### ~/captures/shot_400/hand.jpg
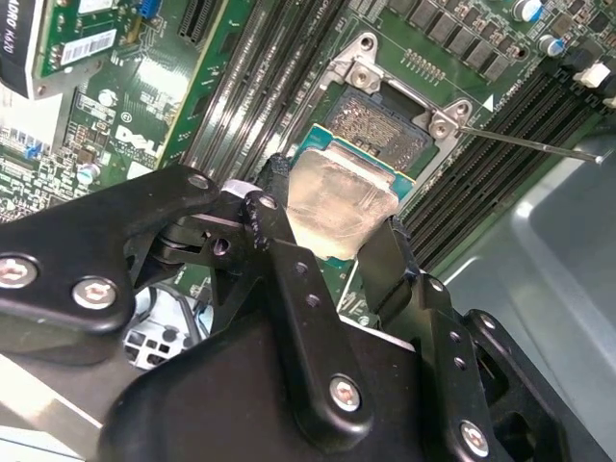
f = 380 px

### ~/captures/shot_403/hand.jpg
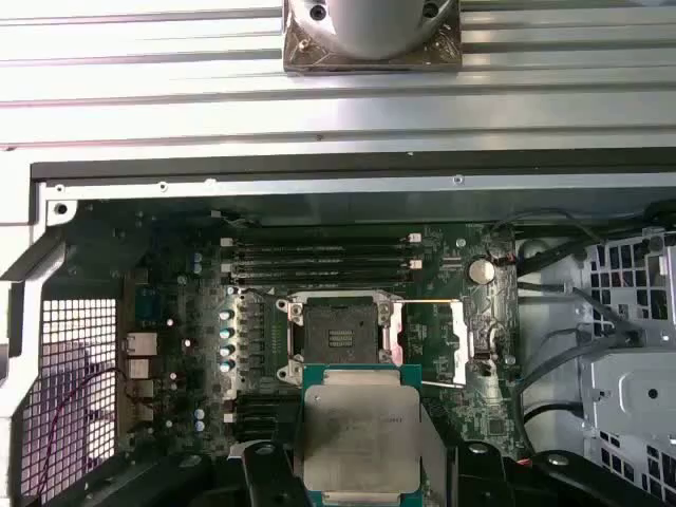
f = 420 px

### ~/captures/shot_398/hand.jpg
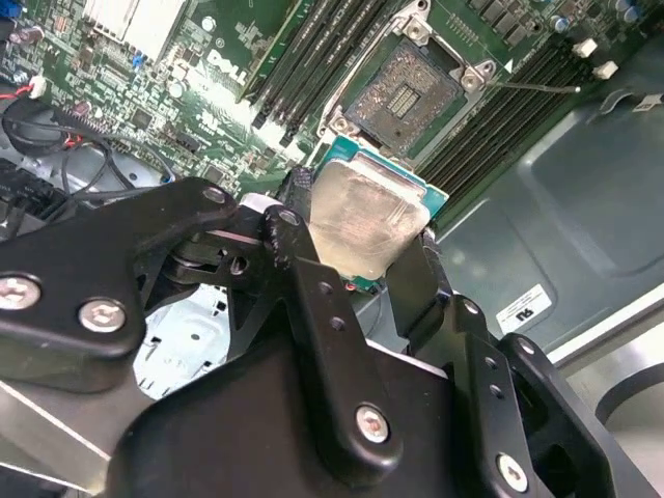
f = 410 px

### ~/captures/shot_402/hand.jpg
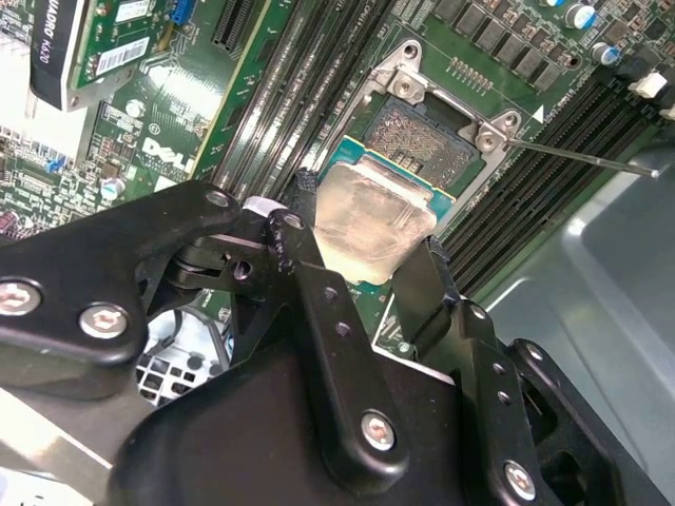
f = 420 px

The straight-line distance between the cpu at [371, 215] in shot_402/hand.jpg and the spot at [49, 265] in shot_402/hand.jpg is 98 millimetres.
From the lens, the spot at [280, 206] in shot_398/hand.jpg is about 118 millimetres away.
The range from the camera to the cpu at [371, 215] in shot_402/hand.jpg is 143 millimetres.
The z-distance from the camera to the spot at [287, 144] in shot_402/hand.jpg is 195 millimetres.
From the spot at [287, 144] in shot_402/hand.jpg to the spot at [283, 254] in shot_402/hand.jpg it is 109 millimetres.
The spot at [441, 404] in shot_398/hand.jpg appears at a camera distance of 84 millimetres.
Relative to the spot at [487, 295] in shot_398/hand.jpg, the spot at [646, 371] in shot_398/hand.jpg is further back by 56 millimetres.
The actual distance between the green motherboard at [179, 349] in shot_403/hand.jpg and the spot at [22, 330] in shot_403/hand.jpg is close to 138 millimetres.
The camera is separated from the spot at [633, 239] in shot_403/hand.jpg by 288 millimetres.
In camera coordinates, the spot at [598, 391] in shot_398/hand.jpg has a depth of 329 millimetres.
